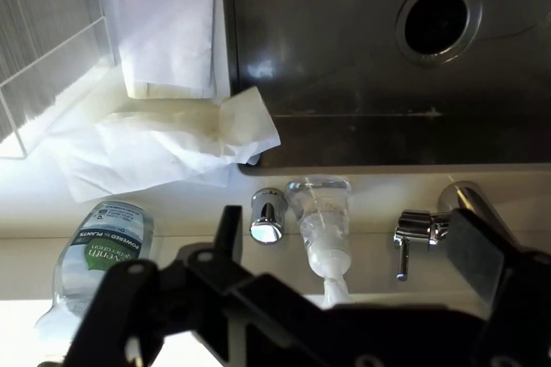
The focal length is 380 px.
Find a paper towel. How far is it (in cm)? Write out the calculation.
Pixel: (138, 151)
Edge pixels: (61, 169), (276, 129)
Size in pixels = sqrt((276 - 61)^2 + (169 - 129)^2) = 219 px
True size: about 22.8 cm
Distance = focal length * true size / size in pixels = 380 * 22.8 / 219 = 39.6 cm
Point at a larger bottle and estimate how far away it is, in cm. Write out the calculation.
Pixel: (110, 240)
Edge pixels: (35, 335), (140, 208)
Size in pixels = sqrt((140 - 35)^2 + (335 - 208)^2) = 165 px
True size: about 17.6 cm
Distance = focal length * true size / size in pixels = 380 * 17.6 / 165 = 40.5 cm
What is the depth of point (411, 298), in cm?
45.0
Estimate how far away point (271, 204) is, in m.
0.465
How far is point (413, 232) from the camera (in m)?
0.431
